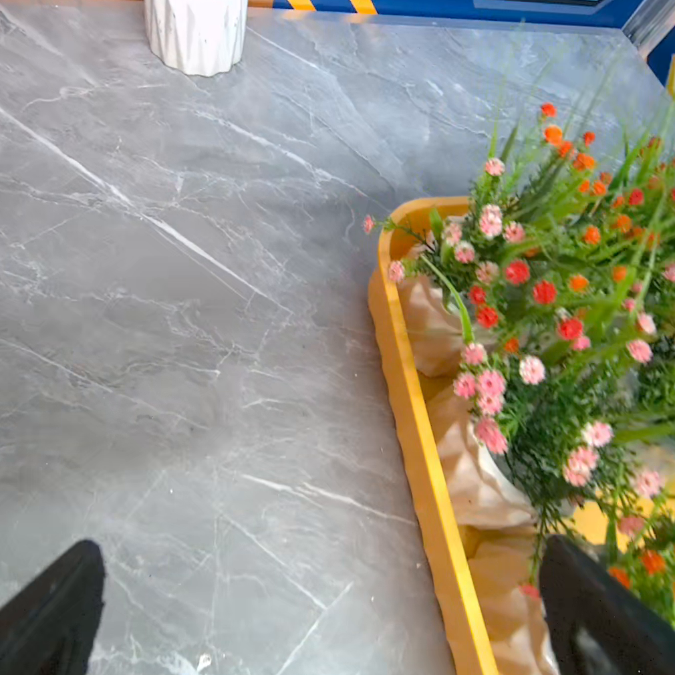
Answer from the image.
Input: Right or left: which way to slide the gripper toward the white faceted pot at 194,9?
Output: Left
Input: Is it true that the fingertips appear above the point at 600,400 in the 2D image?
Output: No
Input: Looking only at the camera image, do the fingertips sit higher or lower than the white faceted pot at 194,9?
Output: Lower
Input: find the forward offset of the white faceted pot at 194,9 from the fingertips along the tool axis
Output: 15 inches
